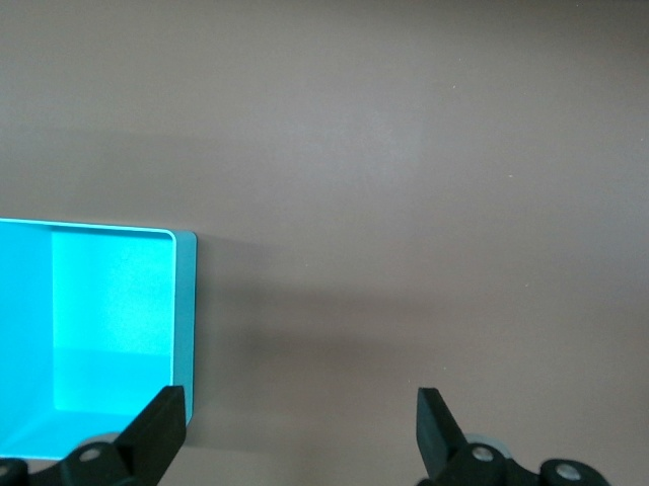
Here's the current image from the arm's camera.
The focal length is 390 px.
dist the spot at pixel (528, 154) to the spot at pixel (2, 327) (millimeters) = 773
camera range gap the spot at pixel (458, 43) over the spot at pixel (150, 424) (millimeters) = 435
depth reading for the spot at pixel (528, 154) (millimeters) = 571
